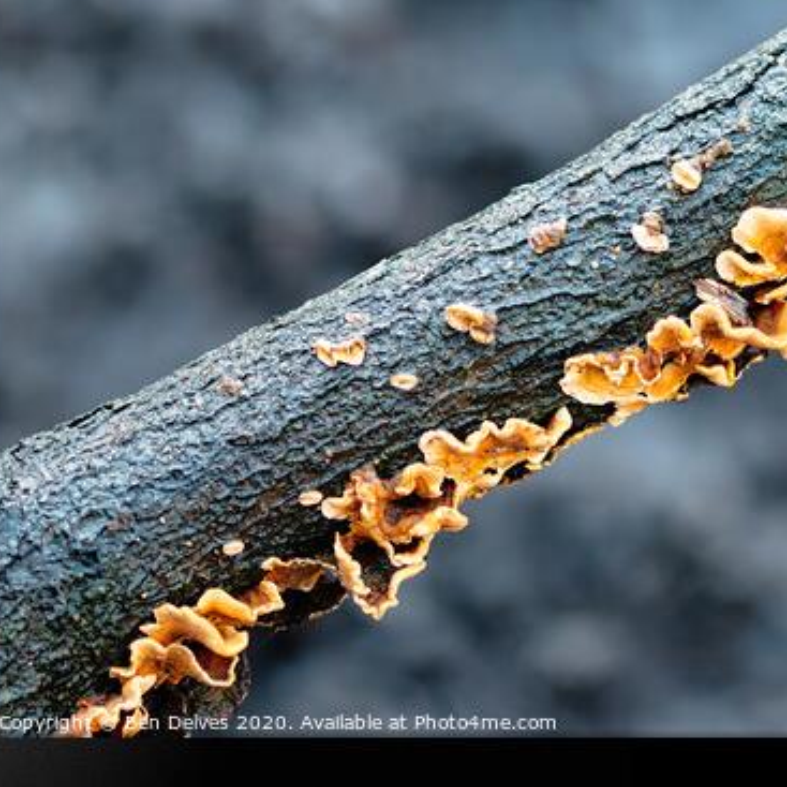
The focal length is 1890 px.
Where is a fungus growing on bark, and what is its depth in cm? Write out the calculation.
Position in the image: (189, 646)
Edges: (65, 734), (316, 560)
Span in pixels = √((316 - 65)² + (734 - 560)²) = 305 px
Real span ≈ 5.4 cm
Distance = focal length · real span / span in pixels = 1890 · 5.4 / 305 = 33.5 cm
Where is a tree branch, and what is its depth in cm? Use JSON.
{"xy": [556, 303], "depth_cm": 31.9}
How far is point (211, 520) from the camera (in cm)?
32.4
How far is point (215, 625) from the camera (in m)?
0.332
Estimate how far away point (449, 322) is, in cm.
31.9
